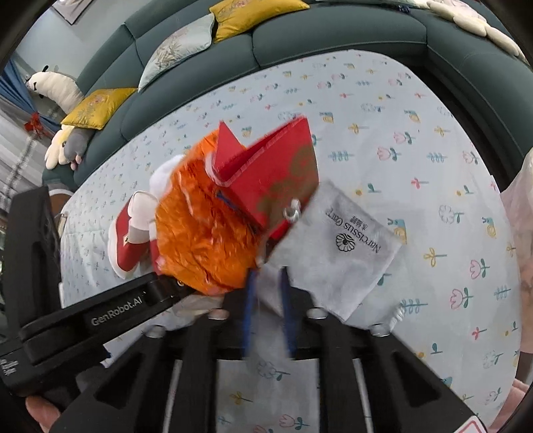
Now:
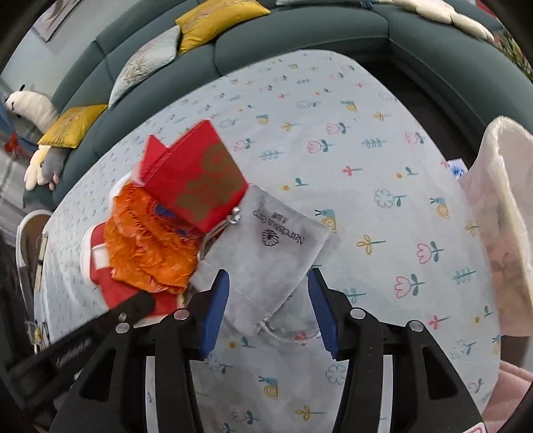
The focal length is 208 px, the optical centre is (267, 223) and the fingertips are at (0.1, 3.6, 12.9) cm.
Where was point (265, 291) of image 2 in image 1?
[337, 298]
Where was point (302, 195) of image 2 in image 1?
[375, 202]
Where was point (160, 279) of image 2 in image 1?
[218, 279]
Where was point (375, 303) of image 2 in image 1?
[434, 313]
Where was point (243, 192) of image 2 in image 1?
[314, 189]
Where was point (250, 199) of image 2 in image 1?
[324, 198]
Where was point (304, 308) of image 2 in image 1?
[368, 316]
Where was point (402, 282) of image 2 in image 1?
[456, 295]
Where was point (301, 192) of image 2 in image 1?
[374, 198]
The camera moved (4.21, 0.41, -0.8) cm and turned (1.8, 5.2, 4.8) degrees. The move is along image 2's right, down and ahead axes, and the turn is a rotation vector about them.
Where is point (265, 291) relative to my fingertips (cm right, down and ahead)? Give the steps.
Match in image 1: (337, 298)
Lens distortion: too large to triangulate
Depth: about 14.6 cm
Right of the camera = (x - centre x) * depth / focal length = (265 - 267) * 14.6 / 208 = -0.1 cm
Down from the camera = (y - centre y) * depth / focal length = (291 - 223) * 14.6 / 208 = 4.8 cm
Offset = (right, down, depth) - fingertips = (-0.1, 4.8, 14.6) - (0.1, 3.6, 12.9) = (-0.2, 1.2, 1.7) cm
Would closing now pinch that exact spot? maybe
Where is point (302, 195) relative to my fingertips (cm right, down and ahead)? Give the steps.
Match in image 1: (375, 202)
Lens distortion: too large to triangulate
Depth: about 16.4 cm
Right of the camera = (x - centre x) * depth / focal length = (302 - 267) * 16.4 / 208 = 2.8 cm
Down from the camera = (y - centre y) * depth / focal length = (195 - 223) * 16.4 / 208 = -2.2 cm
Offset = (right, down, depth) - fingertips = (2.8, -2.2, 16.4) - (0.1, 3.6, 12.9) = (2.7, -5.8, 3.5) cm
Would closing now pinch that exact spot? no
